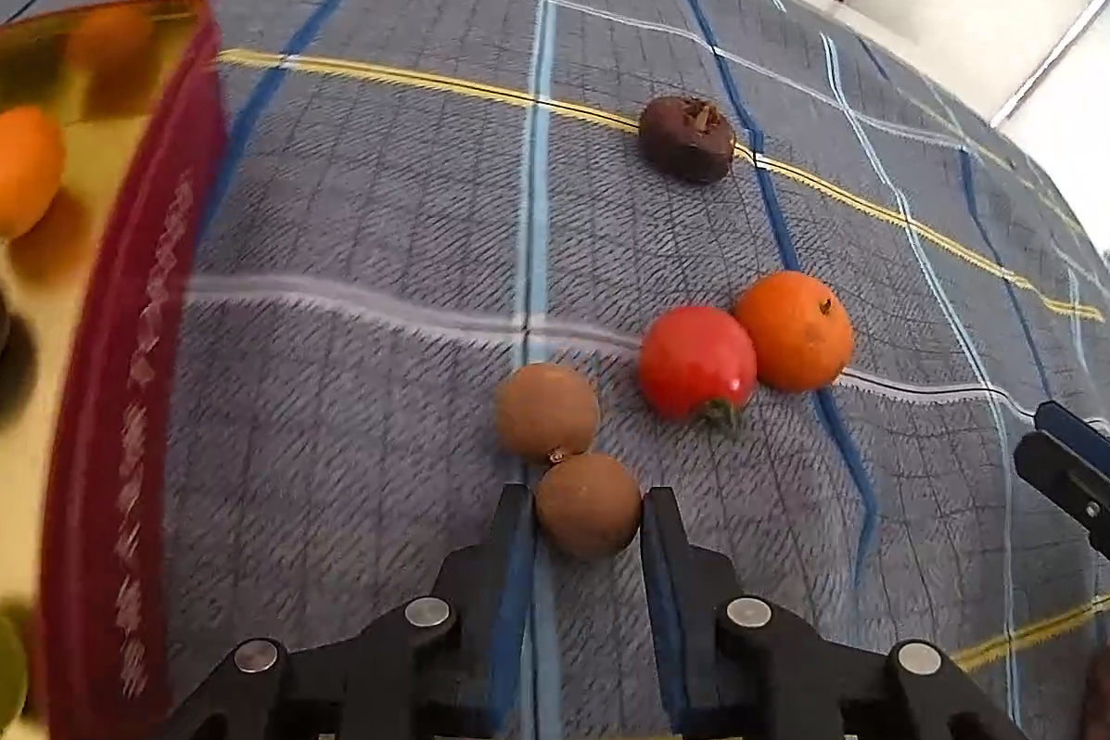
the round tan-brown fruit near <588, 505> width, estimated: 21 millimetres
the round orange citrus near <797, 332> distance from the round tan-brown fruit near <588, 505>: 84 millimetres
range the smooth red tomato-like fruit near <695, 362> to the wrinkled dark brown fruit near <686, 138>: 101 millimetres
